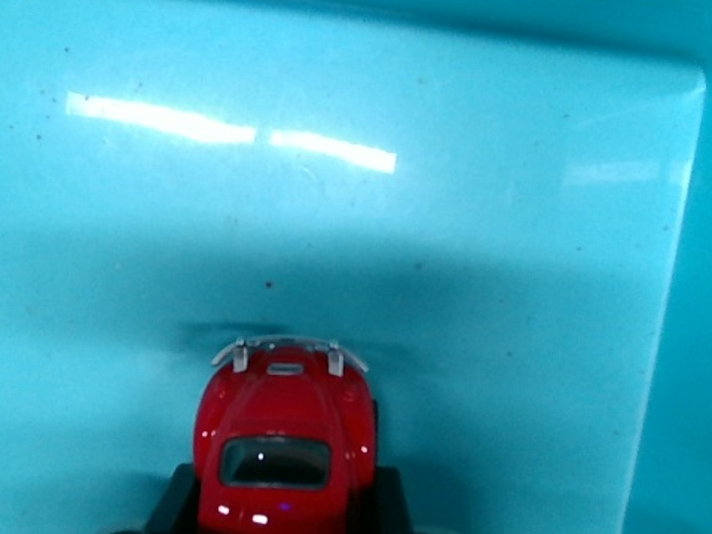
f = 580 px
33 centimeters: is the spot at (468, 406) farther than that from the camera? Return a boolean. False
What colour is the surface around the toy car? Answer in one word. Blue
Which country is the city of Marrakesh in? Marrakesh is in Morocco.
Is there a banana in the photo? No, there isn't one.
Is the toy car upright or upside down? The toy car is upright.
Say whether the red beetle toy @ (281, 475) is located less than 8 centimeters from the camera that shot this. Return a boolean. False
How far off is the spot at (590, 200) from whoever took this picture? Its depth is about 16 centimeters.
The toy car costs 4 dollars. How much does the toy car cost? The toy car costs 4 dollars.
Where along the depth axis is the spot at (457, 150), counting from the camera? That's 16 centimeters.
